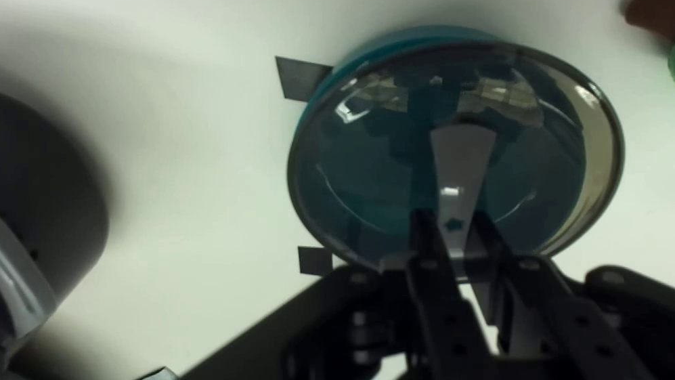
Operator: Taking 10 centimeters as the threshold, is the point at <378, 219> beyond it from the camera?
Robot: yes
